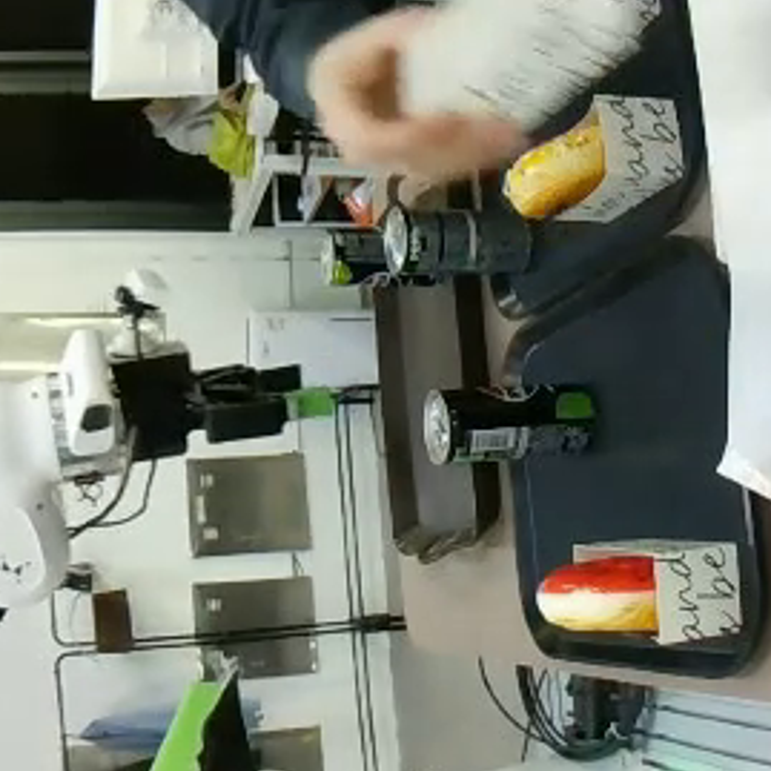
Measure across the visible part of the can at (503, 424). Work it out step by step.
True span ≈ 11.1 cm
Endpoints: (424, 427), (593, 421)
Apparent span = √((593 − 424)² + (427 − 421)²) = 169 px
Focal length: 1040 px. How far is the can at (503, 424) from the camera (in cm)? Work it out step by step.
Distance = focal length × true span / apparent span = 1040 × 11.1 / 169 = 68.3 cm
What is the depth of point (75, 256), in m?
3.73
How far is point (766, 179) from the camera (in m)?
0.46
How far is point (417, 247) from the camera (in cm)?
76.7
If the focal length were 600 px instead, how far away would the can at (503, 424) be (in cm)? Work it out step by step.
Distance = focal length × true span / apparent span = 600 × 11.1 / 169 = 39.4 cm
